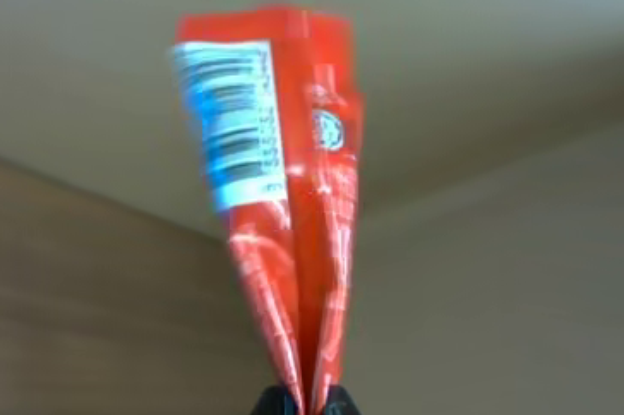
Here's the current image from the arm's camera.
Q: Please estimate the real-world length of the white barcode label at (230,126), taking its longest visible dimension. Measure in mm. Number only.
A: 29
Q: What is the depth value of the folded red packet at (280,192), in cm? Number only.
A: 9.3
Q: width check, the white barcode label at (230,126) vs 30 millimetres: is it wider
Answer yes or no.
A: no
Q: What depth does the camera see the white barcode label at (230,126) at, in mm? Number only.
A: 95
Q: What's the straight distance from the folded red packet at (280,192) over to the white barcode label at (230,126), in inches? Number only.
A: 0.6
